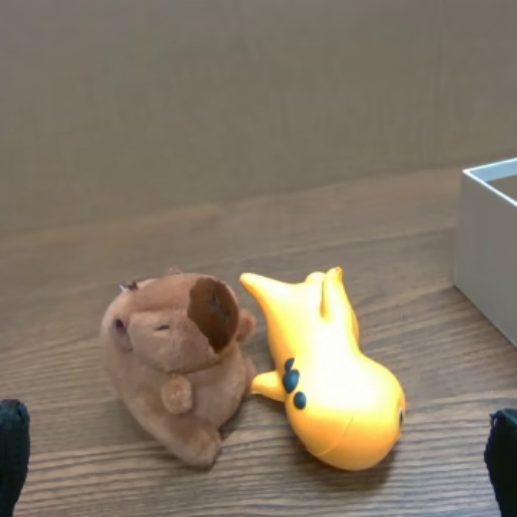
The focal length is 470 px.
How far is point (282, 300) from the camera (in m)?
0.306
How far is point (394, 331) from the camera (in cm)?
35.3
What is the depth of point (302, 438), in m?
0.241
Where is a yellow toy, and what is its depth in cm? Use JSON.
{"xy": [336, 388], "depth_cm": 23.8}
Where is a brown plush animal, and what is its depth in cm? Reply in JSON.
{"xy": [177, 325], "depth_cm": 24.6}
